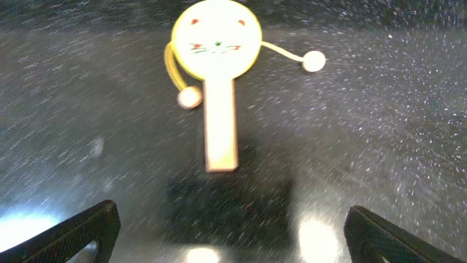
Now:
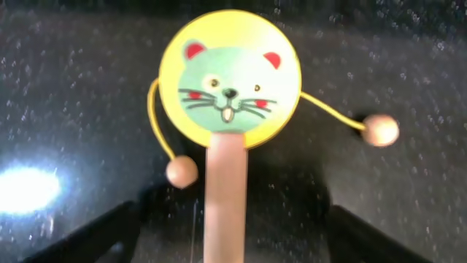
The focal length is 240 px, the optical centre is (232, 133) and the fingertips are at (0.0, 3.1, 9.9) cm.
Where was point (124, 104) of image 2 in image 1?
[148, 62]
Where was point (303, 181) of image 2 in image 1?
[272, 101]
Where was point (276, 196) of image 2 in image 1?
[254, 114]
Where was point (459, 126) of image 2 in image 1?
[366, 59]
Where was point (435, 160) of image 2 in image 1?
[355, 82]
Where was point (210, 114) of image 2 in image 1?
[207, 56]
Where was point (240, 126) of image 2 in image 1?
[225, 62]
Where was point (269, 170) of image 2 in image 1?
[248, 96]
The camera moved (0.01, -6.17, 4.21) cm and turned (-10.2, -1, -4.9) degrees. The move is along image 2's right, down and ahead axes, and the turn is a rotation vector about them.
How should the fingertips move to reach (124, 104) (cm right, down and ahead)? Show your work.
In image 1: (148, 62)
Lens distortion: small
Corrected for the turn = (148, 62) rotated by (10.2, 1, 4.9) degrees = (155, 6)
Disparity in y = 6 - 104 = -98 px
Pixels from centre = 6 - 133 = -127 px
Depth = (focal length * move down - pixels from centre * move ahead) / disparity = (240 * (-6.17) - (-127) * 4.21) / (-98) = (-1480.8 - (-534.67)) / (-98) = -946.13 / (-98) = 9.7 cm
Right of the camera = (x - centre x) * depth / focal length = (124 - 232) * 9.7 / 240 = -4.4 cm
Down from the camera = (y - centre y) * depth / focal length = (104 - 133) * 9.7 / 240 = -1.2 cm
Offset = (right, down, depth) - fingertips = (-4.4, -1.2, 9.7) - (0.0, 3.1, 9.9) = (-4.4, -4.3, -0.2) cm
Is that point where the fingertips would close? no
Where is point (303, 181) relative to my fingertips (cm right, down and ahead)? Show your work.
In image 1: (272, 101)
Lens distortion: small
Corrected for the turn = (272, 101) rotated by (10.2, 1, 4.9) degrees = (283, 60)
Disparity in y = 60 - 181 = -121 px
Pixels from centre = 60 - 133 = -73 px
Depth = (focal length * move down - pixels from centre * move ahead) / disparity = (240 * (-6.17) - (-73) * 4.21) / (-121) = (-1480.8 - (-307.33)) / (-121) = -1173.47 / (-121) = 9.7 cm
Right of the camera = (x - centre x) * depth / focal length = (303 - 232) * 9.7 / 240 = 2.9 cm
Down from the camera = (y - centre y) * depth / focal length = (181 - 133) * 9.7 / 240 = 1.9 cm
Offset = (right, down, depth) - fingertips = (2.9, 1.9, 9.7) - (0.0, 3.1, 9.9) = (2.9, -1.2, -0.2) cm
Is that point where the fingertips would close? maybe
